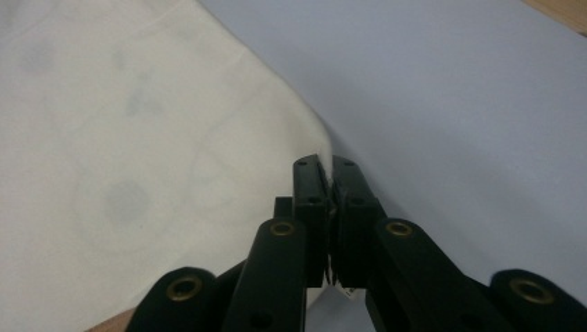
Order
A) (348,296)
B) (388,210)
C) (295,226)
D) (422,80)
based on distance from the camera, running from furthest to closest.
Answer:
(422,80) → (388,210) → (348,296) → (295,226)

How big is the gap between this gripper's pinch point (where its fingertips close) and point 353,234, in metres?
0.038

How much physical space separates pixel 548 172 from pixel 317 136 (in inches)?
4.36

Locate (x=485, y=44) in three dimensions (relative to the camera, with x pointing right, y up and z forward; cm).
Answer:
(11.0, 6.9, 17.1)

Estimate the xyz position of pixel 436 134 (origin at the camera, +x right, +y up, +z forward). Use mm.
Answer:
(71, 15, 149)

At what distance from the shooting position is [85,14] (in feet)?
0.636

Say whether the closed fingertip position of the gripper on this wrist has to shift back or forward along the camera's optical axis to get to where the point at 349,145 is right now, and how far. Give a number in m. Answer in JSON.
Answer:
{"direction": "forward", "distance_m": 0.035}

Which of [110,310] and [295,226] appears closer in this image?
[295,226]

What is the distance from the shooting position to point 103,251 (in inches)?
5.18

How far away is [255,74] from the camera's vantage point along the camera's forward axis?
16.6 cm

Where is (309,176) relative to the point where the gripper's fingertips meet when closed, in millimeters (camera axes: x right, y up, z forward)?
(-4, 3, -21)

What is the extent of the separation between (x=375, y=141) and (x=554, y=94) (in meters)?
0.100

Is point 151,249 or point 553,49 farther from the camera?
point 553,49

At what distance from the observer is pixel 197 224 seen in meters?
0.119

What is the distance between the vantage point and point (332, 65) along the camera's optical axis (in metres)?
0.168

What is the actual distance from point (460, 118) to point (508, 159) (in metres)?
0.029

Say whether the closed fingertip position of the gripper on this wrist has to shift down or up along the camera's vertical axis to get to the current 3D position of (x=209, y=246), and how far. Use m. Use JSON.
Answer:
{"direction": "down", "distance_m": 0.024}

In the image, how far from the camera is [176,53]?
0.583 feet

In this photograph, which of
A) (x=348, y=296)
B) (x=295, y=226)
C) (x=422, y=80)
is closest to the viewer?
(x=295, y=226)

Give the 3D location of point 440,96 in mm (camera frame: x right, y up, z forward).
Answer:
(78, 37, 158)

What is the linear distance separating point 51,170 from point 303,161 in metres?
0.131

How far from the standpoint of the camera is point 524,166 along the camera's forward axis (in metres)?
0.141

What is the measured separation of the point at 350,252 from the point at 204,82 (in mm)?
130

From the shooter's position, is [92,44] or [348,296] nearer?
[348,296]

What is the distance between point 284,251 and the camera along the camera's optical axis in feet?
0.213

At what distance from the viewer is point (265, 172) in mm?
130
